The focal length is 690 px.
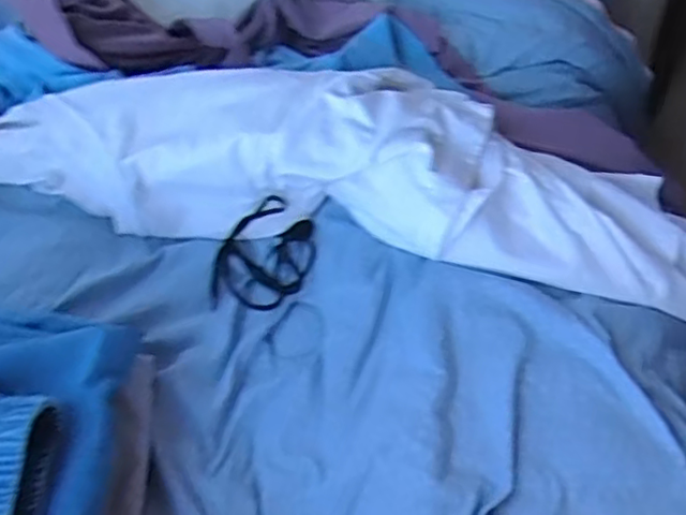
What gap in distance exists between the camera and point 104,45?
24.10 inches

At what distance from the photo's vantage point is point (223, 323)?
1.874 feet

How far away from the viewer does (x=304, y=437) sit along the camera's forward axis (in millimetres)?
525

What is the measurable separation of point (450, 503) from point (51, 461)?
256mm

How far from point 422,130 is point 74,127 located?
290 millimetres

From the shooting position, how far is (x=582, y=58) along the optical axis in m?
0.722

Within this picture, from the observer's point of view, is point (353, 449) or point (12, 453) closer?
point (12, 453)

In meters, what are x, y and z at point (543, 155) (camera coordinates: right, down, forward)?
(0.176, -0.090, 0.600)

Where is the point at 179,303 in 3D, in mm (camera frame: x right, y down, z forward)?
(-136, 38, 583)

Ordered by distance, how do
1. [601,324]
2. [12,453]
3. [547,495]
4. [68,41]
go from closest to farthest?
1. [12,453]
2. [547,495]
3. [601,324]
4. [68,41]

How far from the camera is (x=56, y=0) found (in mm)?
589

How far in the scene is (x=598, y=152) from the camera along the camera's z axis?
2.018ft

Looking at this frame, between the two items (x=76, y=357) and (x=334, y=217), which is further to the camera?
(x=334, y=217)

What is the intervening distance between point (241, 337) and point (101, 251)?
5.71 inches

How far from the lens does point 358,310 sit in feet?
1.820

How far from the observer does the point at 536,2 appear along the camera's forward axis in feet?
2.432

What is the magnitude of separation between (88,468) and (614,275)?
41.2 centimetres

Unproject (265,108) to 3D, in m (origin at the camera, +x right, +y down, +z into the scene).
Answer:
(-0.064, -0.122, 0.571)

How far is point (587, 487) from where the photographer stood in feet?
1.531

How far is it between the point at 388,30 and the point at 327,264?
23.9 cm

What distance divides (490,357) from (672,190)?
251 mm

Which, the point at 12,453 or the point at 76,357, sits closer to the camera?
the point at 12,453

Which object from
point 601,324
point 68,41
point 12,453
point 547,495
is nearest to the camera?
point 12,453
